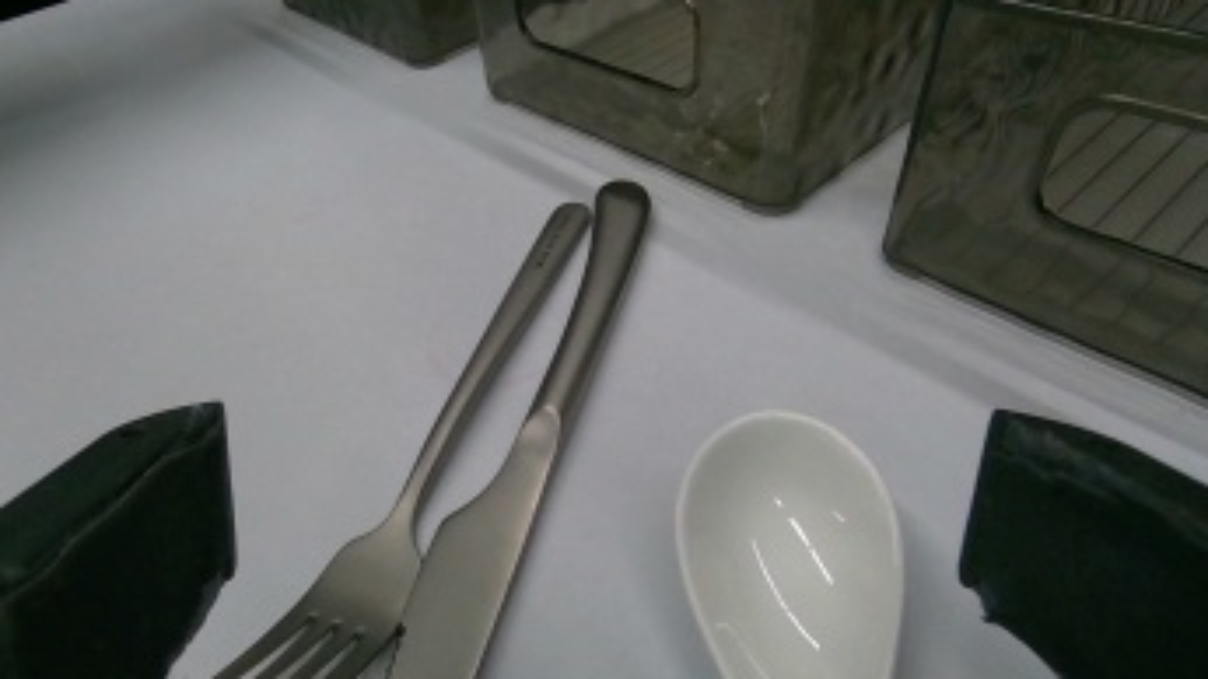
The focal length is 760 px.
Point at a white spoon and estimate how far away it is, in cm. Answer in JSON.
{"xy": [789, 526], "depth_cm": 14.9}
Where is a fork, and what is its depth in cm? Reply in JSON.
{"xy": [334, 631], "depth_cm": 15.8}
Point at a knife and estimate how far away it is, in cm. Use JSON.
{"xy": [470, 568], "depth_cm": 16.4}
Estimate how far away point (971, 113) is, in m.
0.176
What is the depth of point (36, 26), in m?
0.476
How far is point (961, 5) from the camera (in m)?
0.166
